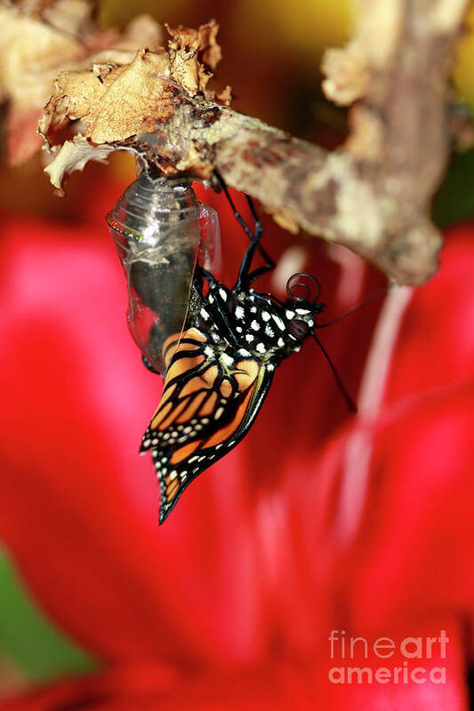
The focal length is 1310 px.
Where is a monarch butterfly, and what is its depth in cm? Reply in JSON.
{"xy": [206, 344], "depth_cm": 18.5}
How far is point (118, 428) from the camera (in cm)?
27.3
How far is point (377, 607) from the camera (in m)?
0.253
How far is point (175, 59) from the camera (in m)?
0.160
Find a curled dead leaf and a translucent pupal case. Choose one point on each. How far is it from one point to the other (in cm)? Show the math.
Curled dead leaf: at (75, 158), depth ≈ 16.8 cm
Translucent pupal case: at (160, 255), depth ≈ 16.8 cm
Difference in the image plane ≈ 1.7 cm
Depth difference = 16.8 − 16.8 = 0.0 cm
Distance = √(difference in the image plane² + depth difference²) = √(1.7² + 0.0²) = 1.7 cm
